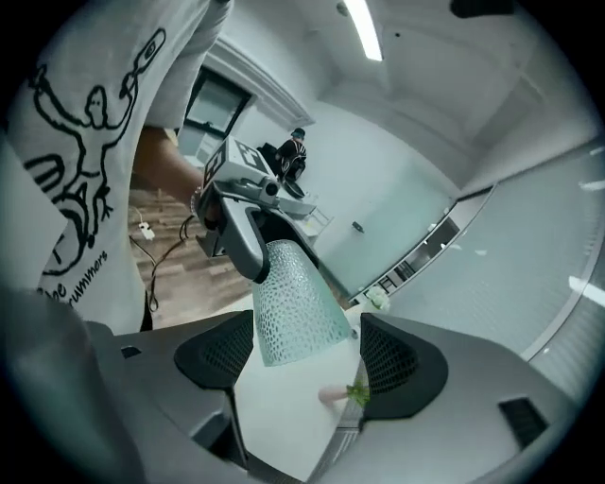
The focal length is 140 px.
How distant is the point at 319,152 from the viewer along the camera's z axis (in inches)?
88.58

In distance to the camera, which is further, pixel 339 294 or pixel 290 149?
pixel 339 294

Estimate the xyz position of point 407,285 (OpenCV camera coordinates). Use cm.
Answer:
(87.9, 36.6, 100.7)

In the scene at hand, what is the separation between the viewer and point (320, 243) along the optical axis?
2.455 meters

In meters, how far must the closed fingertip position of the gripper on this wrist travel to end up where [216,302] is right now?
1.338

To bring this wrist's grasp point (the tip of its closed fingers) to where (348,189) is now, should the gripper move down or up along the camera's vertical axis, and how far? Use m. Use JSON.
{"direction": "up", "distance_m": 0.887}

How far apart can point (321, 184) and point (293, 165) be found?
62.8cm

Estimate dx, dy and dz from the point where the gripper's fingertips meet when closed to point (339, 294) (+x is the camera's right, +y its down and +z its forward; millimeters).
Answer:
(638, 845, 2218)

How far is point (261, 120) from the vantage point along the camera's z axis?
79.02 inches

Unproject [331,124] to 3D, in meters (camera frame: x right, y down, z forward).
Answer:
(0.497, -2.093, 2.057)

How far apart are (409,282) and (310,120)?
9.801 feet

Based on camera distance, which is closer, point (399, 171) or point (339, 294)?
point (399, 171)

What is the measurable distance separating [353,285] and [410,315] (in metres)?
1.594

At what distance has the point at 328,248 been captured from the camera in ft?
7.844

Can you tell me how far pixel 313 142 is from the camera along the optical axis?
2271 millimetres

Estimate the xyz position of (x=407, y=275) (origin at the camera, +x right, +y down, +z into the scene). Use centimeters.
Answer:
(164.0, 51.9, 189.9)

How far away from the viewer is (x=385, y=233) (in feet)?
6.219

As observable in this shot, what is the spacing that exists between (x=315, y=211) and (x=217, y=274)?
1.798 m

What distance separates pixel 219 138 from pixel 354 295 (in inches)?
143.56

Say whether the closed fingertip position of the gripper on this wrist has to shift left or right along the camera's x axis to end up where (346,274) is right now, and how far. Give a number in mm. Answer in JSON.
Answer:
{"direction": "right", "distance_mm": 726}

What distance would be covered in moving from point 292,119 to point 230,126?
4.021 feet

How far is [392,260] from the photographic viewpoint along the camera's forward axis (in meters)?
1.874

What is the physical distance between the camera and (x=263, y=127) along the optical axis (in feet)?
7.016

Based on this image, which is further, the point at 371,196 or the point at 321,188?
the point at 321,188

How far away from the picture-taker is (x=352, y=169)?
2019 millimetres
